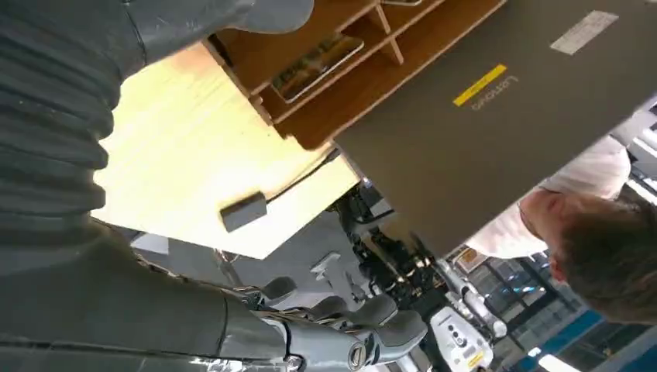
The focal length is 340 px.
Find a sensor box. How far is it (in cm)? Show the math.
Pixel: (243, 210)
Endpoints: (223, 222), (266, 201)
Apparent size = √((266 - 223)² + (222 - 201)²) = 48 px
True size ≈ 7.1 cm
Depth = focal length × true size / apparent size = 340 × 7.1 / 48 = 50.3 cm
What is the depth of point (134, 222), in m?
0.401
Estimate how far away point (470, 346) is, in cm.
179.4
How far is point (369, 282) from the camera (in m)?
2.092
